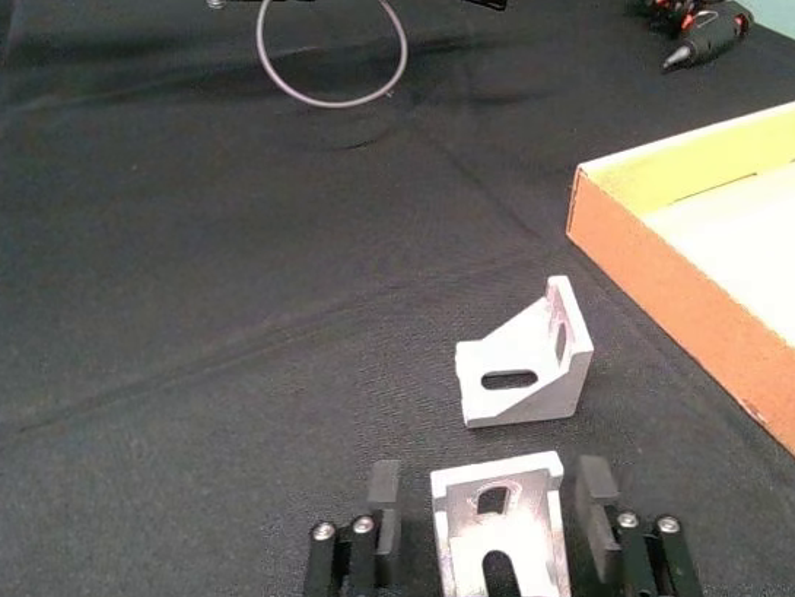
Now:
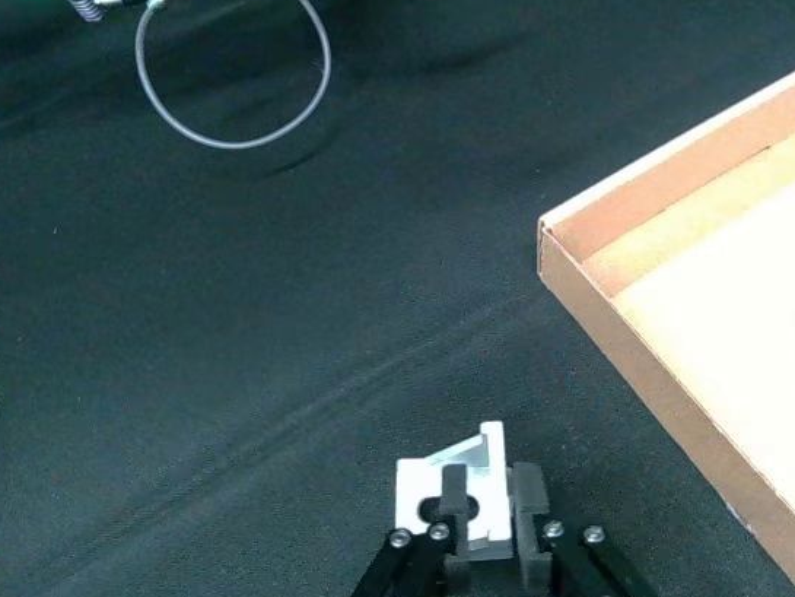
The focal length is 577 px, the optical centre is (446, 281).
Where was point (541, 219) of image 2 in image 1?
[579, 167]
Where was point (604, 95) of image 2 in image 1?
[620, 132]
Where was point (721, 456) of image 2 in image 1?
[738, 337]
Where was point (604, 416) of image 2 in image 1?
[628, 334]
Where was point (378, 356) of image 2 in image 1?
[424, 276]
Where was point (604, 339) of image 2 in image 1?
[628, 271]
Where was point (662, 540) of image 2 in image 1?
[685, 426]
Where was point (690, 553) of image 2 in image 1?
[711, 438]
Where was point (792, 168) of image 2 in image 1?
[777, 189]
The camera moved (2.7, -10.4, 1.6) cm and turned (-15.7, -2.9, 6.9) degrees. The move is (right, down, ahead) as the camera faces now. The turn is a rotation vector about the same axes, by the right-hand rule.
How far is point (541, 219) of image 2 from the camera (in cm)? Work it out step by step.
Same point in image 1: (579, 167)
Lens distortion: small
Without the rotation = (579, 167) rotated by (15.7, 2.9, -6.9) degrees = (599, -34)
Parallax in y = -34 − 219 = -253 px
Pixels from centre = -34 − 281 = -315 px
Depth = (focal length × move down − pixels from centre × move ahead) / parallax = (577 × (-10.4) − (-315) × 1.6) / (-253) = (-6000.8 − (-504)) / (-253) = -5496.8 / (-253) = 21.7 cm
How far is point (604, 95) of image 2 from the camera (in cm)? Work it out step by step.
Same point in image 1: (620, 132)
Lens distortion: small
Without the rotation = (620, 132) rotated by (15.7, 2.9, -6.9) degrees = (644, -85)
Parallax in y = -85 − 95 = -180 px
Pixels from centre = -85 − 281 = -366 px
Depth = (focal length × move down − pixels from centre × move ahead) / parallax = (577 × (-10.4) − (-366) × 1.6) / (-180) = (-6000.8 − (-585.6)) / (-180) = -5415.2 / (-180) = 30.1 cm
